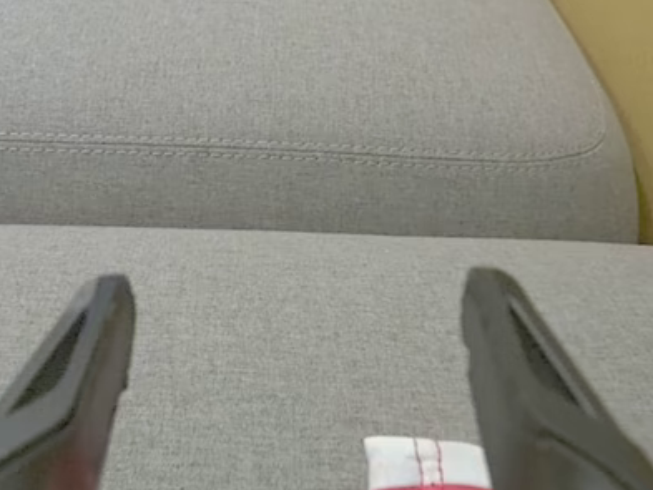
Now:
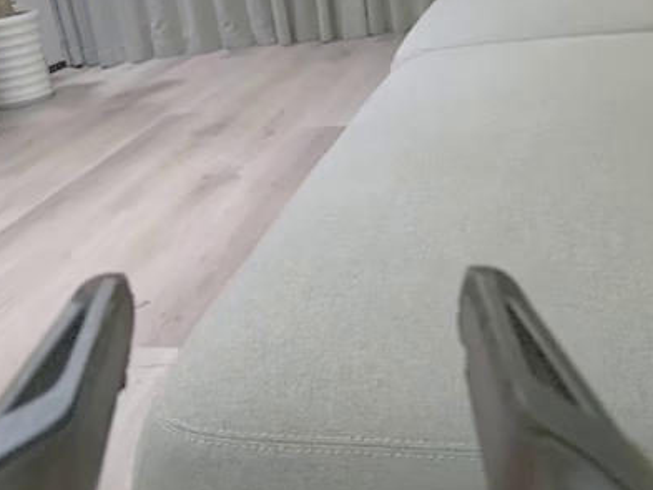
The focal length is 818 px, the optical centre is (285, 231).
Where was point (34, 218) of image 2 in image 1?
out of view
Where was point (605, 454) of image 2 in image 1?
on the gripper
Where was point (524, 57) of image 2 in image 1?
out of view
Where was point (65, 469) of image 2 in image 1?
on the gripper
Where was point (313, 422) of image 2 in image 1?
out of view
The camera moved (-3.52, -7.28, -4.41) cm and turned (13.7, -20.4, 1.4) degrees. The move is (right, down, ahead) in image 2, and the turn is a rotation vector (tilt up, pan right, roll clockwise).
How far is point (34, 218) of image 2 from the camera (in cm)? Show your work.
Same point in image 1: out of view, so can't triangulate
Depth by eye ≈ 204.6 cm
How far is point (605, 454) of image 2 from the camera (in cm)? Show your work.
Same point in image 1: it moves with the camera, so can't triangulate
Depth by eye ≈ 7.7 cm
